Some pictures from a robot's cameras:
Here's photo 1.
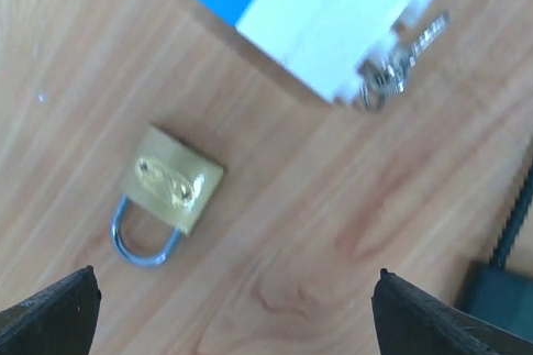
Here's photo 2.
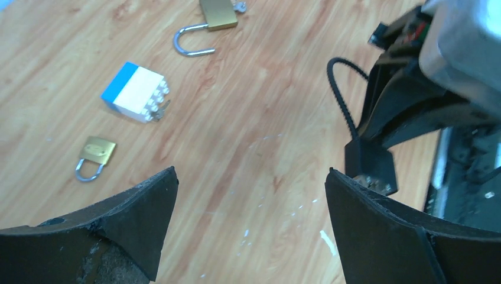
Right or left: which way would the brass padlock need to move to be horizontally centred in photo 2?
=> right
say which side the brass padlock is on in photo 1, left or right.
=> left
